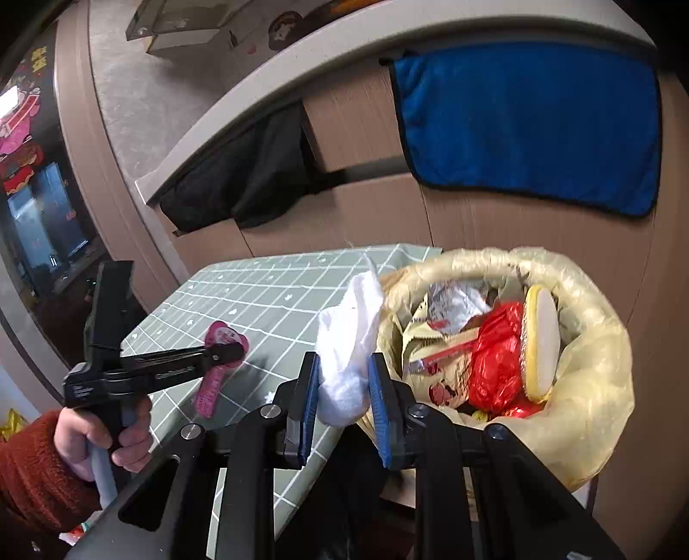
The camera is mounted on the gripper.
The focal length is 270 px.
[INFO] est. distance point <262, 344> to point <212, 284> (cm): 33
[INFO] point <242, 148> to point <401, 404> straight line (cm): 49
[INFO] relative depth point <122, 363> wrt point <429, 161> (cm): -16
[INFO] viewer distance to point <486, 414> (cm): 21
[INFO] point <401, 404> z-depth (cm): 8
